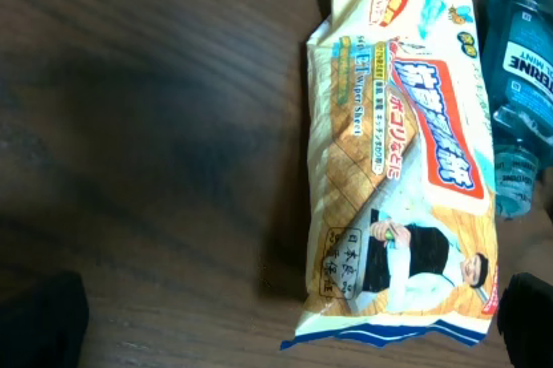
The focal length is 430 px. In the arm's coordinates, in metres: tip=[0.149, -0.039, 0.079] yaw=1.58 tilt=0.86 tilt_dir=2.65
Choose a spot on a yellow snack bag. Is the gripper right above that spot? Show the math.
Yellow snack bag: pixel (402, 157)
Spot straight below the gripper: (173, 281)
Error right in the image ≈ 0.079 m
Error up in the image ≈ 0.051 m
Image right, in the arm's axes = (cos(yaw), sin(yaw)) = (cos(1.58), sin(1.58)) = (-0.009, 1.000)
Image up, in the arm's axes = (-sin(yaw), cos(yaw)) = (-1.000, -0.009)
Move = error right × image right + error up × image up = 0.079 × (-0.009, 1.000) + 0.051 × (-1.000, -0.009) = (-0.052, 0.079) m
New position = tip + move = (0.149, -0.039) + (-0.052, 0.079) = (0.097, 0.040) m
Distance to move = √((-0.052)² + 0.079²) = 0.095 m
Lined up (within 0.02 m)? 0.095 ≥ 0.02, so no
